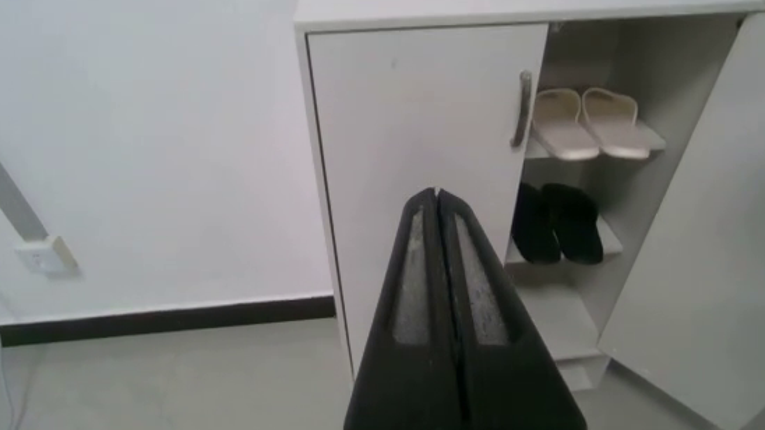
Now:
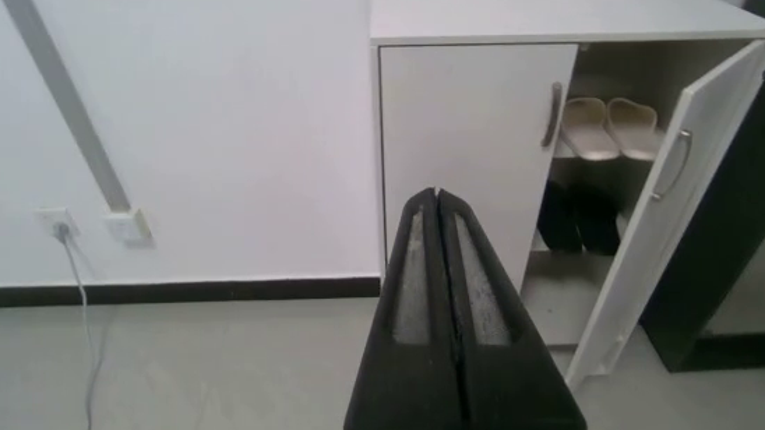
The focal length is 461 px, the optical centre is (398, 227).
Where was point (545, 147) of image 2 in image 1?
[515, 147]
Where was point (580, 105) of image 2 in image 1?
[551, 98]
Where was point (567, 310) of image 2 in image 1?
[551, 320]
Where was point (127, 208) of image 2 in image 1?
[43, 237]
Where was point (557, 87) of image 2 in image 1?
[526, 76]
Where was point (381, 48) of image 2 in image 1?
[309, 35]
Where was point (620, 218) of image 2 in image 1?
[601, 223]
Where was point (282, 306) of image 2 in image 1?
[235, 334]
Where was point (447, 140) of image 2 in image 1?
[399, 144]
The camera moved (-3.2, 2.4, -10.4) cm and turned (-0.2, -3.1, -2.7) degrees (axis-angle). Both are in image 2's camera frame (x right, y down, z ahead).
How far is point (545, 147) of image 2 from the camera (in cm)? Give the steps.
In image 1: (515, 147)
Lens distortion: small
Without the rotation = (515, 147) rotated by (0.2, 3.1, 2.7) degrees = (546, 150)
Parallax in y = 150 - 147 = 3 px, too small to triangulate
Depth ~ 64.0 cm
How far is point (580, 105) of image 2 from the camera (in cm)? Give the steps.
In image 1: (551, 98)
Lens distortion: small
Without the rotation = (551, 98) rotated by (0.2, 3.1, 2.7) degrees = (586, 102)
Parallax in x = 586 - 580 = 6 px, too small to triangulate
Depth ~ 78.9 cm
